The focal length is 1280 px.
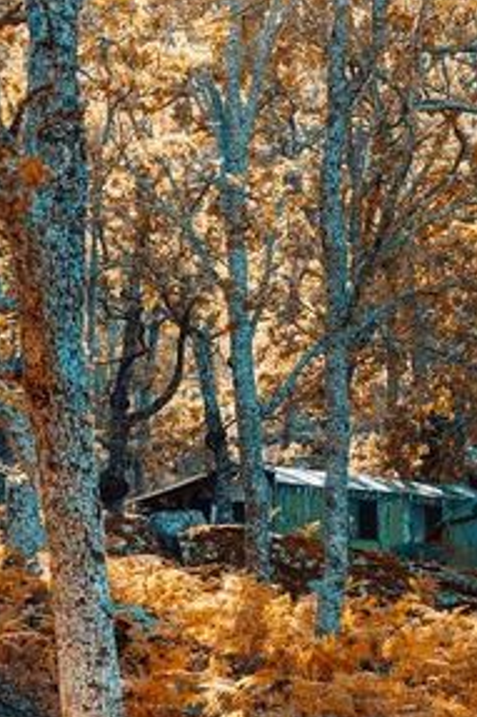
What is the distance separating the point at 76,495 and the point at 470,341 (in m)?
15.5

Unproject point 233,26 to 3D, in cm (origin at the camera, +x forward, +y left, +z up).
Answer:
(1540, 7, 407)

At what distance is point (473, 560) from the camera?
2938cm

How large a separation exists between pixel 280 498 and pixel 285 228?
634 cm

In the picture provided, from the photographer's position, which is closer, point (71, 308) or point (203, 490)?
point (71, 308)

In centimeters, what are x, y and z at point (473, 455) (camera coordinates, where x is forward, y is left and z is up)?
(3419, -628, -259)

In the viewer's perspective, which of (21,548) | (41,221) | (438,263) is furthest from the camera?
(438,263)

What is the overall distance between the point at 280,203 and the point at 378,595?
5703 millimetres

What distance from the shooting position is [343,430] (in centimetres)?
1177

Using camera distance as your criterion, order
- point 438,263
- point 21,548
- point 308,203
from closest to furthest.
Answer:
point 21,548, point 308,203, point 438,263

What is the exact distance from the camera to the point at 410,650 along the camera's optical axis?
436 inches

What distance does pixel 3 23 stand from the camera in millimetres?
6522

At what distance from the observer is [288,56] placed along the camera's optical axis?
16650mm

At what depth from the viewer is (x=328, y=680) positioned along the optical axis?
10.4m

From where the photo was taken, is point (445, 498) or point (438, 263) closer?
point (438, 263)

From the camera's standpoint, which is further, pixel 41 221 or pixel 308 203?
pixel 308 203

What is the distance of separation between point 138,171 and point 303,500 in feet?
35.2

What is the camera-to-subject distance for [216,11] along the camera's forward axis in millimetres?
15354

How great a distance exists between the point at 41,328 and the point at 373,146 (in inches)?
230

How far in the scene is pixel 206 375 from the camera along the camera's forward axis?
71.9 ft

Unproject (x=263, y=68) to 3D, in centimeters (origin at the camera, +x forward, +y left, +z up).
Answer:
(1516, -29, 349)

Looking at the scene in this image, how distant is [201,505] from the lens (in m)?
27.4

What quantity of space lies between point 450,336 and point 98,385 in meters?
14.6
